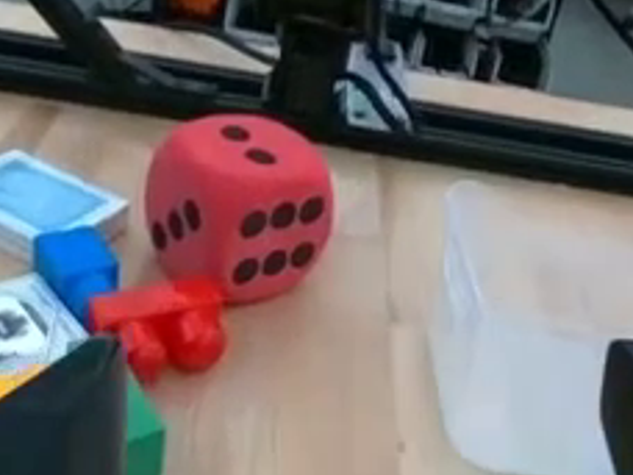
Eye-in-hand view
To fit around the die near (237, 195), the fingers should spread 0.10 m.
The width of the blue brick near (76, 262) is 0.04 m.
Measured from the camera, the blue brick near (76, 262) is 0.45 m away.
